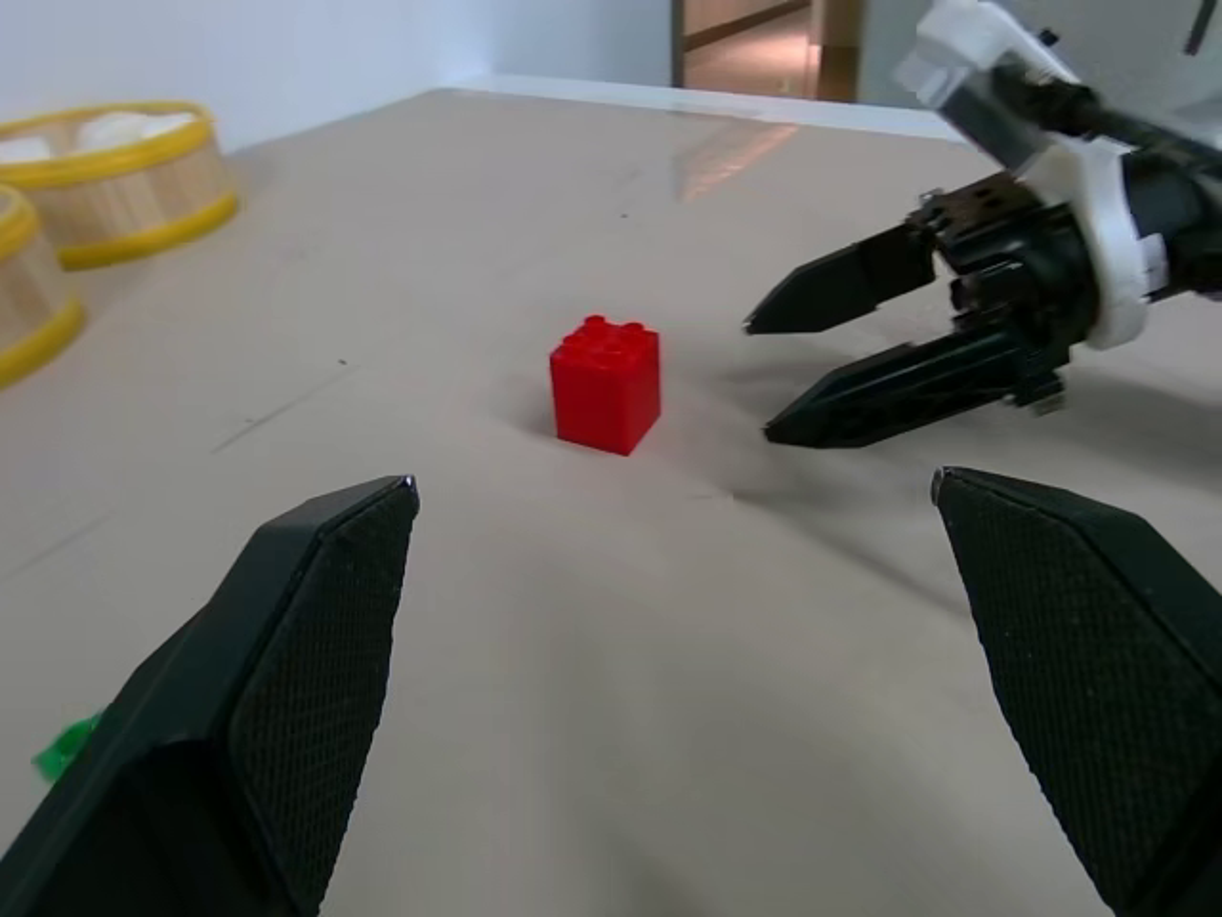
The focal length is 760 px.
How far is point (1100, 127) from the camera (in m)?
0.200
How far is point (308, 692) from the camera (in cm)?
6.8
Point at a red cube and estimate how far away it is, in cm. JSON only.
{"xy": [608, 363], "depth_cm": 26.0}
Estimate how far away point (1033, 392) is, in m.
0.221
